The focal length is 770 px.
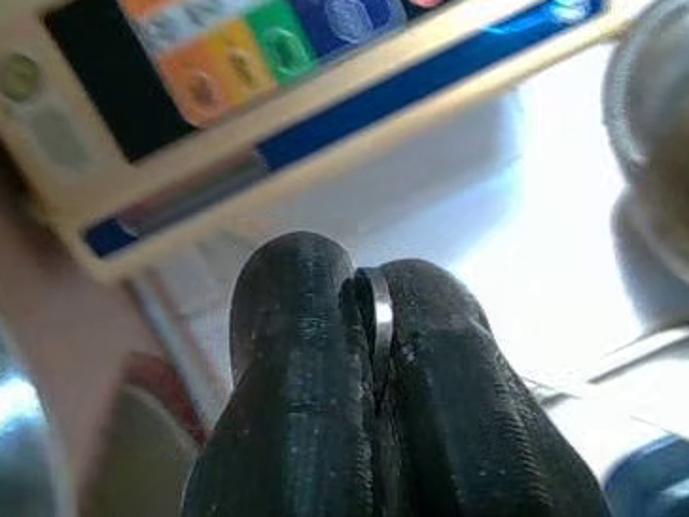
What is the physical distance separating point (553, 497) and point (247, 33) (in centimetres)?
27.6

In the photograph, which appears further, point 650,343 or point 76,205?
point 650,343

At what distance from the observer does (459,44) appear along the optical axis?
0.32m

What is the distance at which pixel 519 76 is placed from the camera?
335 millimetres

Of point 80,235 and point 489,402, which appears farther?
point 80,235

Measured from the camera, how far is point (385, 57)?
320 mm

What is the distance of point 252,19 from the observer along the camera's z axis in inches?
12.03

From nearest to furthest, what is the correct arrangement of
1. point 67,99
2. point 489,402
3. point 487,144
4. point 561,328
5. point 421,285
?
point 489,402
point 421,285
point 67,99
point 487,144
point 561,328

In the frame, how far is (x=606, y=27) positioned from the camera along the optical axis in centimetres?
33.0

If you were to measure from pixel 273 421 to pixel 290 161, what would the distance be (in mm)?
277

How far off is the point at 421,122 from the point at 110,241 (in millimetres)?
149

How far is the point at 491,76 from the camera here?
331 millimetres

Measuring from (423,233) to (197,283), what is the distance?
16.3 centimetres

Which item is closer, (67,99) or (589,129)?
(67,99)

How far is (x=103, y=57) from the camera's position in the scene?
30.2 cm

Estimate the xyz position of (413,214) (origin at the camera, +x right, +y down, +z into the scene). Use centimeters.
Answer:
(4.8, -3.1, 53.3)

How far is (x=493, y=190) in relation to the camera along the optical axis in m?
0.54

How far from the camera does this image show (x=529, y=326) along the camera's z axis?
57.9 cm

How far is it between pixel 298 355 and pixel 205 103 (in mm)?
262

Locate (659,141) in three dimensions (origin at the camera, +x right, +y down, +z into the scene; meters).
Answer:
(0.196, -0.073, 0.481)

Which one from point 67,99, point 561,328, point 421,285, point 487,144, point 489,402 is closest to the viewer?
point 489,402

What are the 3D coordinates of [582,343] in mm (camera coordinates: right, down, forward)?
(181, 65, 589)

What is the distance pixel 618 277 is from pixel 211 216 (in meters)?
0.35
